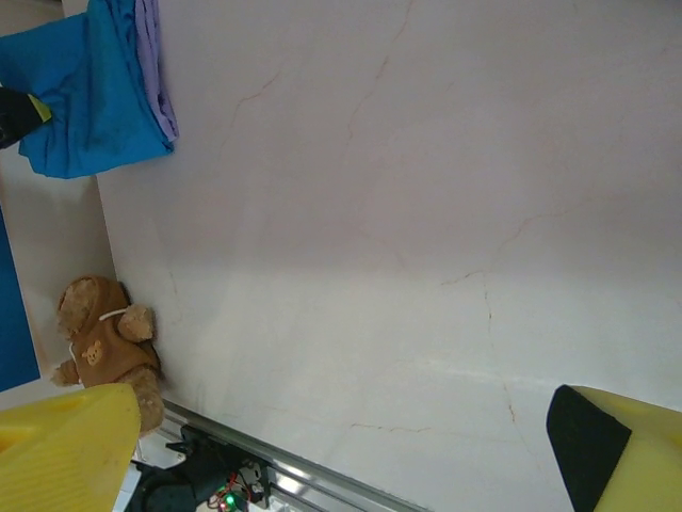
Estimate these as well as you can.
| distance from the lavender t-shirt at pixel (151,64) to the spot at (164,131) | 8.2 centimetres |
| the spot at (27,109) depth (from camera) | 49.8 centimetres |
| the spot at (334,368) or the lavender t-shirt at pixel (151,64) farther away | the lavender t-shirt at pixel (151,64) |
